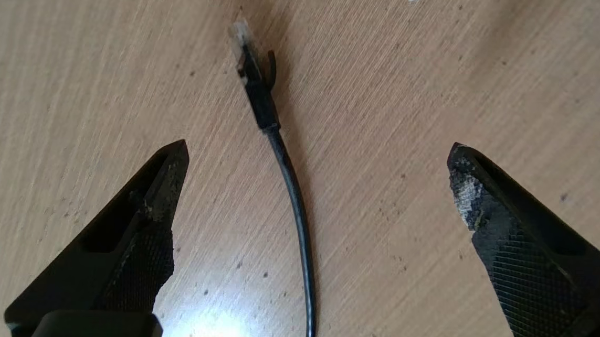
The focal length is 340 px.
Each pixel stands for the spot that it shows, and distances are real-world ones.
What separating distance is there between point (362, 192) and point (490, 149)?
0.057 meters

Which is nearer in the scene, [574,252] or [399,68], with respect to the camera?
[574,252]

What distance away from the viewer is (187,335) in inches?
7.68

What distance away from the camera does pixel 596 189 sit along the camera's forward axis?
15.4 centimetres

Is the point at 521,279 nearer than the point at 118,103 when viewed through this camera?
Yes

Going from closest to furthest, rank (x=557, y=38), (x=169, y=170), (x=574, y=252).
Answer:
(x=574, y=252) → (x=169, y=170) → (x=557, y=38)

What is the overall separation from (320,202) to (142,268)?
9.0 cm

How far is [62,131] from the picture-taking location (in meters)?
0.143

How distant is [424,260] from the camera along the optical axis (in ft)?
0.566

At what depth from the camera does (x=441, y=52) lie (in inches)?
5.00

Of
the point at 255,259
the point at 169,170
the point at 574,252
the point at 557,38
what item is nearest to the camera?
the point at 574,252

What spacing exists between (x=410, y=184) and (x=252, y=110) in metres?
0.076

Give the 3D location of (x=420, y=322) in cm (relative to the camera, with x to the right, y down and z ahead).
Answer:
(6.6, 8.4, 18.8)

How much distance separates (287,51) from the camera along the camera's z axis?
0.129m

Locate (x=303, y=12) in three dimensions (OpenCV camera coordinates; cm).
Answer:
(0.1, -5.7, 12.2)

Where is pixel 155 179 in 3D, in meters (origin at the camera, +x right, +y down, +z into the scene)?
(-0.040, 0.003, 0.093)

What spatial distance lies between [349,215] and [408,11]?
0.088 metres

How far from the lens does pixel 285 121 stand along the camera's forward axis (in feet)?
0.465

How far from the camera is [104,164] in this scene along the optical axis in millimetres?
149

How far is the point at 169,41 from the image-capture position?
12.7 cm

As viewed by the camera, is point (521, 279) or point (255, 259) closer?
point (521, 279)

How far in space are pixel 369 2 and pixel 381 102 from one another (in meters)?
0.037

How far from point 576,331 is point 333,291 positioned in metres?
0.126
